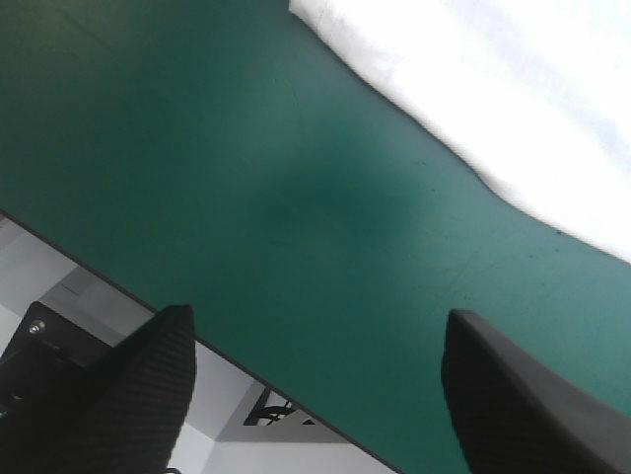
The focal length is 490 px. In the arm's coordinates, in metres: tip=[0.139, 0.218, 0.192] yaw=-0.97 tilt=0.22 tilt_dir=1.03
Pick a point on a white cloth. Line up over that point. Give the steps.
White cloth: at (520, 83)
Going straight down, the gripper lands at: (337, 245)
Offset right in the image ≈ 0.073 m
Offset up in the image ≈ 0.074 m
Image right, in the arm's axes = (cos(yaw), sin(yaw)) = (cos(-0.97), sin(-0.97)) = (0.565, -0.825)
Image up, in the arm's axes = (-sin(yaw), cos(yaw)) = (0.825, 0.565)
Move = offset right · image right + offset up · image up = 0.073 · (0.565, -0.825) + 0.074 · (0.825, 0.565) = (0.102, -0.018) m
New position = tip + move = (0.139, 0.218) + (0.102, -0.018) = (0.241, 0.200) m
Distance to move = √(0.102² + (-0.018)²) = 0.104 m
Lined up to begin with (within 0.02 m)? 0.104 ≥ 0.02, so no
